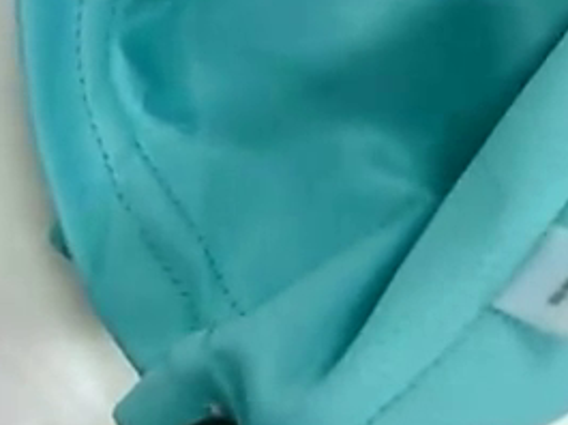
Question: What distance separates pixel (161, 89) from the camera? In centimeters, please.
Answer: 14.6 centimeters

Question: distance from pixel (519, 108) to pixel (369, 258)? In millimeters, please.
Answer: 31 millimeters

